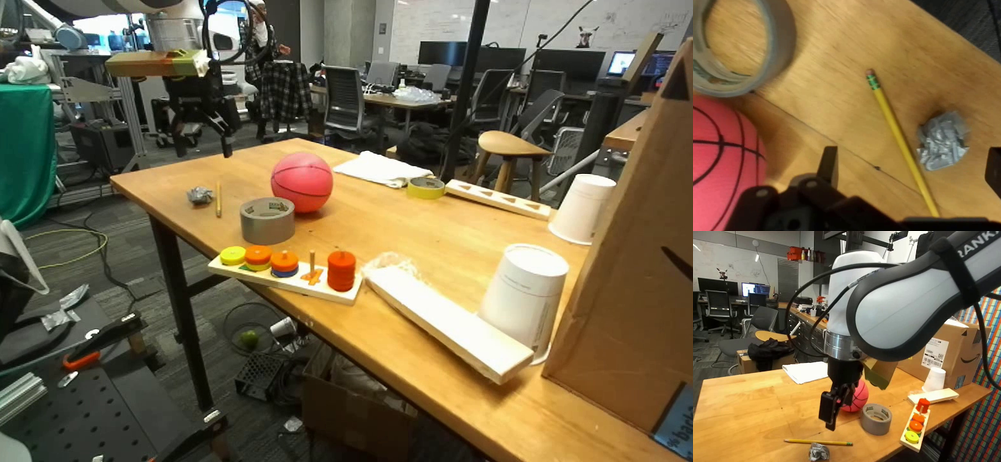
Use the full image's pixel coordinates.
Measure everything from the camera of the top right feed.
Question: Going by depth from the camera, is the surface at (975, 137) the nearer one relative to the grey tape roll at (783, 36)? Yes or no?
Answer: No.

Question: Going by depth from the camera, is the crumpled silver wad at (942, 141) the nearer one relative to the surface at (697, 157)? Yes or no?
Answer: No.

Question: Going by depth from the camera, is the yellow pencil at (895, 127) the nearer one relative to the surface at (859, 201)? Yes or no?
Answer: No.

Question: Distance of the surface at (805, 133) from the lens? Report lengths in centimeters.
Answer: Roughly 27.7cm.

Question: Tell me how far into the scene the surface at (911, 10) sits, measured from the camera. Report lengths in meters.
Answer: 0.228m.

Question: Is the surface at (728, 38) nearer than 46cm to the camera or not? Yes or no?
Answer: Yes.

